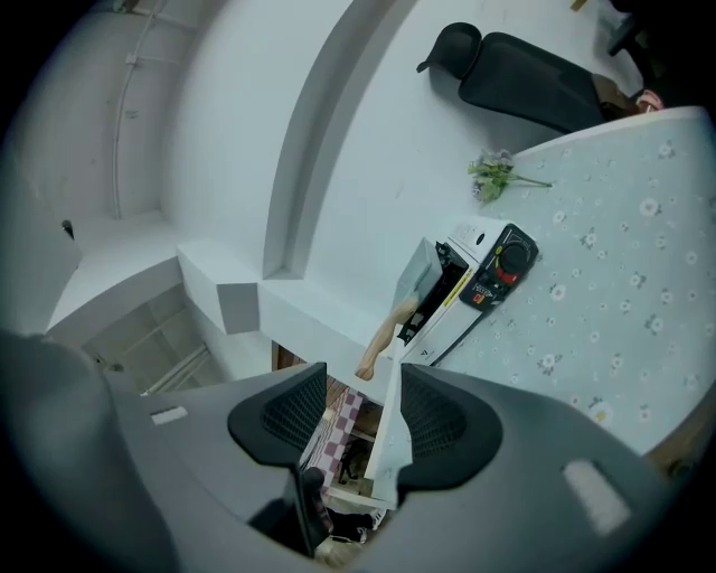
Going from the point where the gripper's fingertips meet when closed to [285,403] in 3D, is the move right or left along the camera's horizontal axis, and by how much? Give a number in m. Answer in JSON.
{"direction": "left", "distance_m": 0.029}

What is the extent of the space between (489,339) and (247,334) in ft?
5.000

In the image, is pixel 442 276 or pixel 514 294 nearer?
pixel 514 294

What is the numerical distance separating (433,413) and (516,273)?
243mm

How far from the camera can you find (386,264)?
2.329 ft

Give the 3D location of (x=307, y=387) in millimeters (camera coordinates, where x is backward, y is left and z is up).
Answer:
(-89, 31, -62)

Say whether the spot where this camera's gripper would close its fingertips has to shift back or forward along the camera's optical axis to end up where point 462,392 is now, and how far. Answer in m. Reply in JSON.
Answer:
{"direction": "back", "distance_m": 0.043}

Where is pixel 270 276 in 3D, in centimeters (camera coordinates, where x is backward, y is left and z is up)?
(-82.1, 46.7, 3.5)

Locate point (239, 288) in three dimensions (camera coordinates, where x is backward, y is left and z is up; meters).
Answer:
(-0.727, 0.586, -0.022)

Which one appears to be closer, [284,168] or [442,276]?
[442,276]

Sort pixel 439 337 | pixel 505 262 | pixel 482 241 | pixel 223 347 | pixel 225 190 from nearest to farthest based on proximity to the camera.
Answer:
pixel 505 262
pixel 482 241
pixel 439 337
pixel 225 190
pixel 223 347

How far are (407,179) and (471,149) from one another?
0.252 m

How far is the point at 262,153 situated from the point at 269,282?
577 mm

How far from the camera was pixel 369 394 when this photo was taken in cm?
88.2

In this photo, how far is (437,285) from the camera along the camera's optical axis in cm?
30.6

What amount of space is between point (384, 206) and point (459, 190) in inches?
10.96

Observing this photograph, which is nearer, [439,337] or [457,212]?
[439,337]

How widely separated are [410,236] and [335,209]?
0.327 meters

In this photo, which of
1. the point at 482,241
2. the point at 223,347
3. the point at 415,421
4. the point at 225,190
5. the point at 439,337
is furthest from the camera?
the point at 223,347

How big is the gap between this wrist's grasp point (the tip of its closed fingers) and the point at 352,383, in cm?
92.6

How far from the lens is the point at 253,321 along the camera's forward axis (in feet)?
2.939

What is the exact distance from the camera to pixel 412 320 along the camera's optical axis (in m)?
0.357

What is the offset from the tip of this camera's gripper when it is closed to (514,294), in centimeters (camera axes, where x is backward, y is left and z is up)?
(-10.0, -24.4, 3.6)

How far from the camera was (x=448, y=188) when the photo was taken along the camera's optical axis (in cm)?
50.7

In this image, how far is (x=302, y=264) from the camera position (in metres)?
0.850

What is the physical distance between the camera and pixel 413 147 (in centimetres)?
48.0

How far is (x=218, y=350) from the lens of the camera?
1.801 meters
